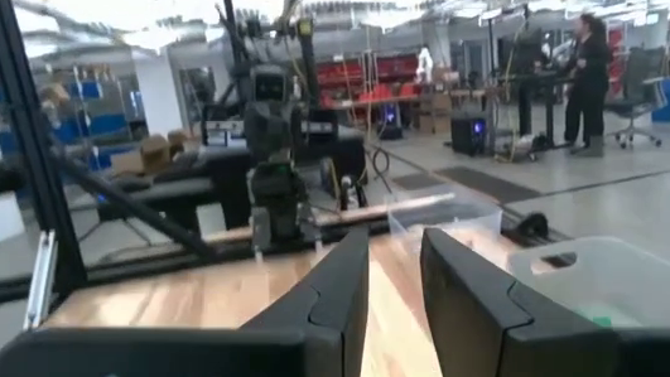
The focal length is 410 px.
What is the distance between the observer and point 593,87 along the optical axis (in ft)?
16.074

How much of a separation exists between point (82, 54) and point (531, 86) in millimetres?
5399

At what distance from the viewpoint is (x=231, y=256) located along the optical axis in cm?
74.4

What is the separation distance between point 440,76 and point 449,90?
0.767 feet

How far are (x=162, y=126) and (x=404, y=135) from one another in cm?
323.1

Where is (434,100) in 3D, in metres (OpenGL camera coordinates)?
(1.429, 1.263, -5.681)

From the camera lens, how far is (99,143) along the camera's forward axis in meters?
4.582

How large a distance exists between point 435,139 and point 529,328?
6.202m

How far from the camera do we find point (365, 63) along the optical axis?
17.874 feet

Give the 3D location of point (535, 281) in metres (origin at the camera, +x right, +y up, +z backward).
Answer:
(0.231, -0.107, -0.455)

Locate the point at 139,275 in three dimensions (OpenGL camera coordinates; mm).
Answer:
(-339, -151, -723)

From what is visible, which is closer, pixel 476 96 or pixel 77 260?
pixel 77 260

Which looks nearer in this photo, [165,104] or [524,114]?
[165,104]

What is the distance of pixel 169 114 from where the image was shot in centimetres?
478.8

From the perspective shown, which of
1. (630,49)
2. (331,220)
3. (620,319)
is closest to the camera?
(620,319)

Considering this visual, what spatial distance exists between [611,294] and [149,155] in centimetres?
141.0

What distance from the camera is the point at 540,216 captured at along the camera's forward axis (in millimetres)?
677

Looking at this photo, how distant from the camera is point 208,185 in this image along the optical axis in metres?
1.137

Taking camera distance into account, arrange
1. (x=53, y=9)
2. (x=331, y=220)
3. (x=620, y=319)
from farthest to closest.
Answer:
1. (x=53, y=9)
2. (x=331, y=220)
3. (x=620, y=319)

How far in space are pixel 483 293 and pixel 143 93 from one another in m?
5.228

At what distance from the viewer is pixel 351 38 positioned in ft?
17.497

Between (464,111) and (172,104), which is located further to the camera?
(464,111)

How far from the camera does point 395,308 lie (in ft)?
1.739
